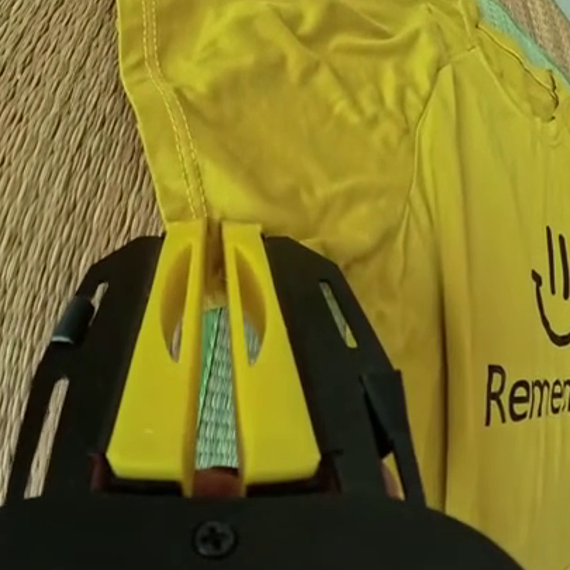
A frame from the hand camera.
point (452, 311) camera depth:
33.3 centimeters
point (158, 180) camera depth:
21.1 centimeters
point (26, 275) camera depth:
17.8 centimeters
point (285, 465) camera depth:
6.7 centimeters
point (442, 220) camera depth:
34.0 centimeters
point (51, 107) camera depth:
19.1 centimeters
